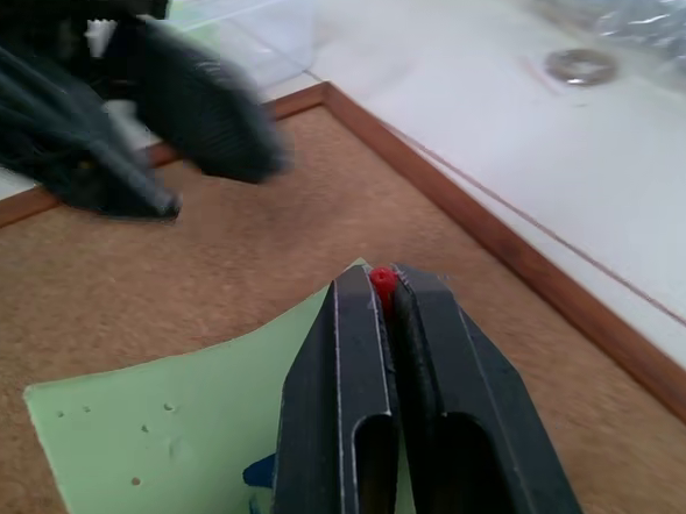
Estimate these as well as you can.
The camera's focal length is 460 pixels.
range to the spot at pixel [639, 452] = 6.2 in
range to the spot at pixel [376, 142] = 10.3 in
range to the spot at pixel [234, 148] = 4.7 in
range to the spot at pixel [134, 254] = 8.2 in
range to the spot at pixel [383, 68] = 13.0 in
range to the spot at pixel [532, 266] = 8.0 in
